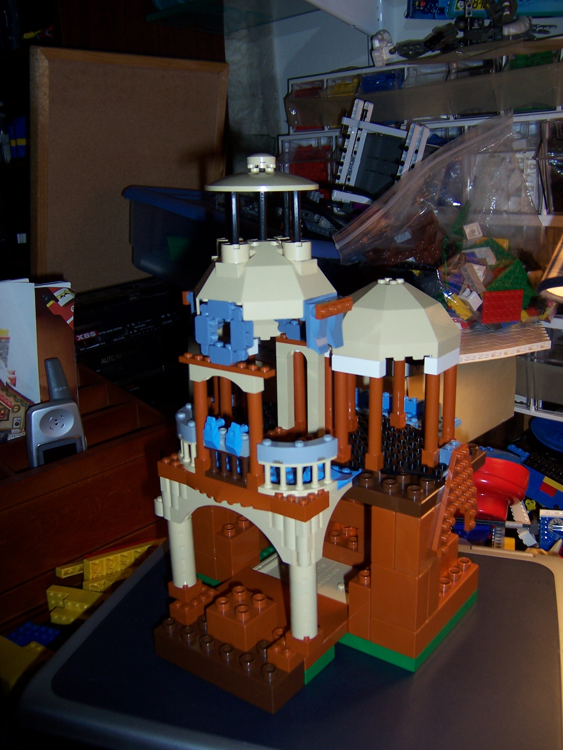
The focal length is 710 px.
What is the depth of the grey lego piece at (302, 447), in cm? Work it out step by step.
Edge pixels: (257, 453), (338, 447)
Actual span ≈ 4.5 cm
Apparent span = √((338 - 257)² + (453 - 447)²) = 81 px
Depth = focal length · actual span / apparent span = 710 · 4.5 / 81 = 39.4 cm
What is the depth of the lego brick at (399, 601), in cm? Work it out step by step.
Edge pixels: (372, 564), (415, 630)
Actual span ≈ 4.9 cm
Apparent span = √((415 - 372)² + (630 - 564)²) = 79 px
Depth = focal length · actual span / apparent span = 710 · 4.9 / 79 = 44.0 cm
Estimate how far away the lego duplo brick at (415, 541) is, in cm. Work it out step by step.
Edge pixels: (435, 507), (396, 569)
Actual span ≈ 4.4 cm
Apparent span = √((435 - 396)² + (569 - 507)²) = 73 px
Depth = focal length · actual span / apparent span = 710 · 4.4 / 73 = 42.8 cm
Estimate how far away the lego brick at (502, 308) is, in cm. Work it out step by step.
Edge pixels: (481, 306), (522, 306)
Actual span ≈ 4.0 cm
Apparent span = 522 - 481 = 41 px
Depth = focal length · actual span / apparent span = 710 · 4.0 / 41 = 69.3 cm
